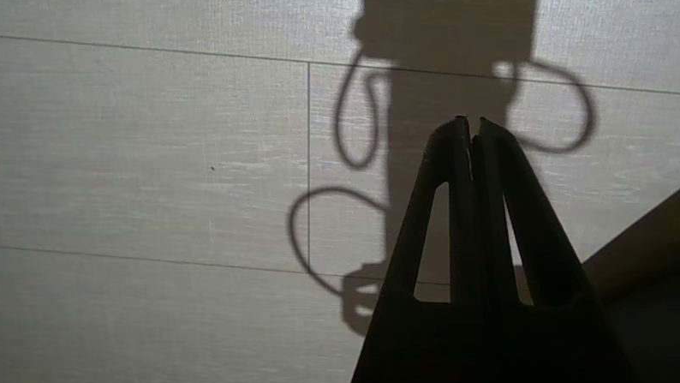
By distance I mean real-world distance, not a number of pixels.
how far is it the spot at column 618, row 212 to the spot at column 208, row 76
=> 35.8 cm
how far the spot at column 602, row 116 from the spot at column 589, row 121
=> 1.1 cm
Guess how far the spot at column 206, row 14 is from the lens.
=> 43.1 cm
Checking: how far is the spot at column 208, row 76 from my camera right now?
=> 45.4 cm
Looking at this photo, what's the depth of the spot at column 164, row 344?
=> 59.0 cm
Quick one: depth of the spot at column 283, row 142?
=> 46.8 cm
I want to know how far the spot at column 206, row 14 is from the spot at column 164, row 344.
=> 33.5 cm
